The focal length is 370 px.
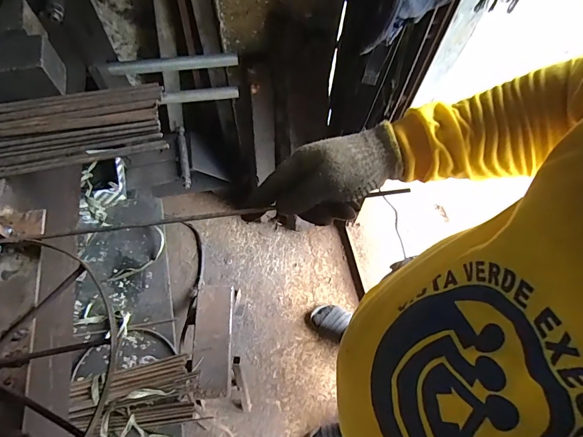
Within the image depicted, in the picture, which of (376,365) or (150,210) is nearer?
(376,365)

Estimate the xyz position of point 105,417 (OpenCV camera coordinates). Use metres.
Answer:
(-0.393, 0.420, 0.785)

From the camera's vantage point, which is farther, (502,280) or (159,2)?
(159,2)

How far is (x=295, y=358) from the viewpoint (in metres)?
1.24

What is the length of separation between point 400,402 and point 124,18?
1.12m

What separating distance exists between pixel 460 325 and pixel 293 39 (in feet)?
3.02

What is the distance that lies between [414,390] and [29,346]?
32.2 centimetres

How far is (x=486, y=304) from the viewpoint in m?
0.24

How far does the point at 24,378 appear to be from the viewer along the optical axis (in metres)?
0.31

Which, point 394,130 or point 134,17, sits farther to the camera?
point 134,17

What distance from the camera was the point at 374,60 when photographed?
59.6cm

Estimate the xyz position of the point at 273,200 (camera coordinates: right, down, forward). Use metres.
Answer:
(-0.018, -0.018, 0.384)

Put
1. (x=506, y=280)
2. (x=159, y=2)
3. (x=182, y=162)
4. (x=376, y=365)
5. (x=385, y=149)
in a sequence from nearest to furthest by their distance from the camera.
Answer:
(x=506, y=280) < (x=376, y=365) < (x=385, y=149) < (x=159, y=2) < (x=182, y=162)

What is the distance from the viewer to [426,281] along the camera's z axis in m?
0.31

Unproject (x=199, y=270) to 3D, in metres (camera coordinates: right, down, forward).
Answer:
(-0.334, 0.187, 1.348)

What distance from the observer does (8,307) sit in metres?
0.34

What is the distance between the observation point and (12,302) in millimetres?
338

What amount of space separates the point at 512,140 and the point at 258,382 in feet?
3.58

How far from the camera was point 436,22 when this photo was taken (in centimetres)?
59.4

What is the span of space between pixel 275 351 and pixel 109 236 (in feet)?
2.11

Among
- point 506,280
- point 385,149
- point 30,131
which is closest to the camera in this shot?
point 506,280

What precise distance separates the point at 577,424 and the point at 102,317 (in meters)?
0.92

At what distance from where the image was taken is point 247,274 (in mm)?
1344
